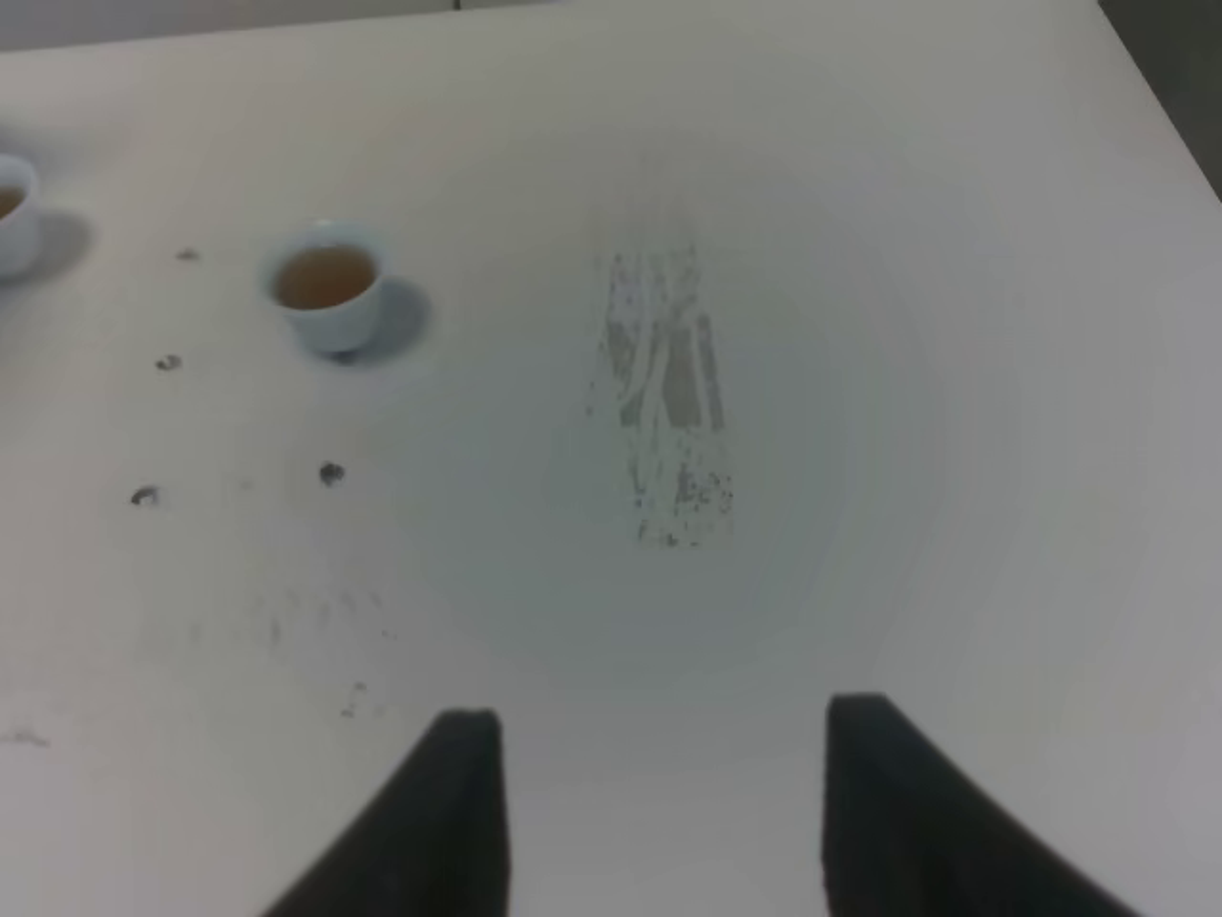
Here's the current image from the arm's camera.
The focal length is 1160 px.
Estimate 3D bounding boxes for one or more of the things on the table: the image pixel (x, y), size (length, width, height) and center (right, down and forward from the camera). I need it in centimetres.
1. white cup: [342, 329], [4.9, 4.6, 3.8], [-12.1, -6.6, 51.3] cm

